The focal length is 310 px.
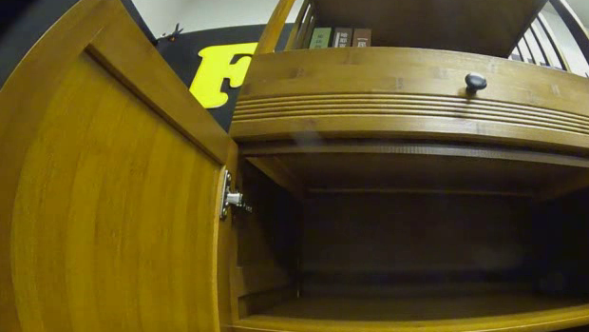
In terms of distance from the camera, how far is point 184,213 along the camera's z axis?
0.24 metres

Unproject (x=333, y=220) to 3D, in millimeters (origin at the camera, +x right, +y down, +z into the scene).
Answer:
(86, 135, 656)

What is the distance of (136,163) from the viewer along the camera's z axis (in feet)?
0.60

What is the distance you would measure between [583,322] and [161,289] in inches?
17.43

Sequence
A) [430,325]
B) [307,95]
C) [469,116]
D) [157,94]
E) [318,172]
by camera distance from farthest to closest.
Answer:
[318,172] → [307,95] → [469,116] → [430,325] → [157,94]

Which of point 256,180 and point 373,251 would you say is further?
point 373,251

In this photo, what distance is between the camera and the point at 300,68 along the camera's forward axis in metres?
0.39

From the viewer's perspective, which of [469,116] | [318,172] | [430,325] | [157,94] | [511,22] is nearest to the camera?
[157,94]

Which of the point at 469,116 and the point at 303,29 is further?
the point at 303,29

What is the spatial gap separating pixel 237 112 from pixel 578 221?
0.59 m

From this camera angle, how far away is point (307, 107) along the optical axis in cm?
35.1

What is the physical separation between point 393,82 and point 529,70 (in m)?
0.20

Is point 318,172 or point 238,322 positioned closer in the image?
point 238,322

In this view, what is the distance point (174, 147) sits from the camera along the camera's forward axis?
231mm

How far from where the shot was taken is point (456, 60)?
1.115ft

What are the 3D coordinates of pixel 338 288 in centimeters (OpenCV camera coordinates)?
(8.6, 29.9, 60.3)

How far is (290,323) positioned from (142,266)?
20.5 cm

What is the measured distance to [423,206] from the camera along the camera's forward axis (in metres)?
0.60

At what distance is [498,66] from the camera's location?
0.32 metres

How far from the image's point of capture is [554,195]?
16.48 inches

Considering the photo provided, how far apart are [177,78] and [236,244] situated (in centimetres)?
22.1

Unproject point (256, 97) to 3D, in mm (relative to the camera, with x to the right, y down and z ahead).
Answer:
(-52, -98, 378)

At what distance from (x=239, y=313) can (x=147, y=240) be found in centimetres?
19.7
